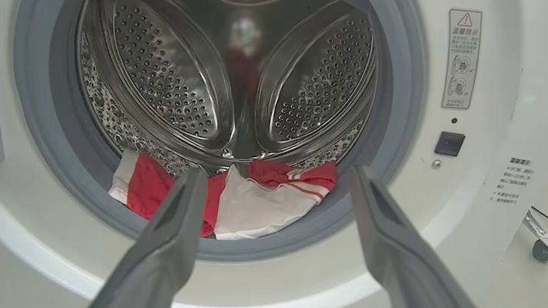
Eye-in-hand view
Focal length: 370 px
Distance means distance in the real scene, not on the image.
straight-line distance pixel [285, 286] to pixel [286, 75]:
33.2 cm
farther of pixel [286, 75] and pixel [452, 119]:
pixel [286, 75]
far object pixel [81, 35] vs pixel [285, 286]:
pixel [285, 286]
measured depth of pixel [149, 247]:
8.2 cm
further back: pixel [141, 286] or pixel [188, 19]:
pixel [188, 19]
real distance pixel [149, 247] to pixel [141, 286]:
1.0 cm
